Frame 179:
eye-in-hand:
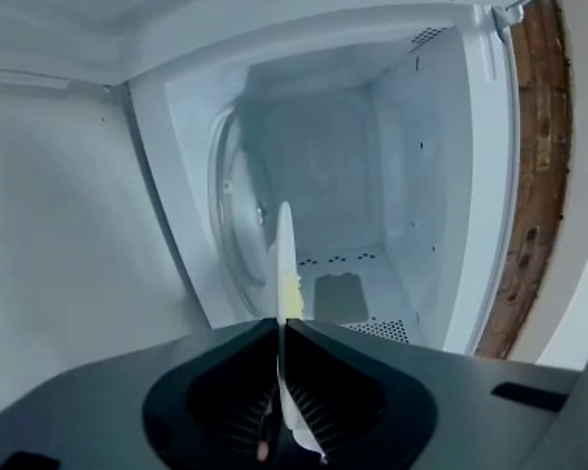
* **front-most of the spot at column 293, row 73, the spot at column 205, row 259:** The spot at column 205, row 259
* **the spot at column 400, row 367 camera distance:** 65 mm
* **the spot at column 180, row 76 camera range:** 108 mm
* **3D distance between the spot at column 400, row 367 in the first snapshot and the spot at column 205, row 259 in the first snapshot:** 142 mm
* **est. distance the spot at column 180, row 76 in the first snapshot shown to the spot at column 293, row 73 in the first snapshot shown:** 173 mm
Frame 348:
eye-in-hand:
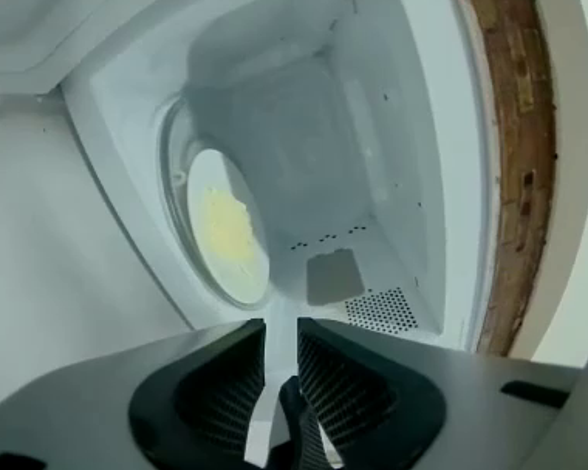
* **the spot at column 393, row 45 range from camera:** 107 mm
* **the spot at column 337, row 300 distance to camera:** 279 mm
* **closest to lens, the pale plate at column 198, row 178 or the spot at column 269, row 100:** The pale plate at column 198, row 178
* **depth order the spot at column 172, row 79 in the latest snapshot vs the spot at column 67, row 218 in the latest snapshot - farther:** The spot at column 172, row 79 in the latest snapshot
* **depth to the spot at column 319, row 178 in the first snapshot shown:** 371 mm
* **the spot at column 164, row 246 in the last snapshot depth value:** 144 mm
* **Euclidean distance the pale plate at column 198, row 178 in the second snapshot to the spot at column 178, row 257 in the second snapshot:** 73 mm
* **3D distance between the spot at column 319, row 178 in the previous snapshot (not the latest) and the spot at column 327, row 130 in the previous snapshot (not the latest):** 78 mm
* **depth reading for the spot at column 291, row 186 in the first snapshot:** 378 mm
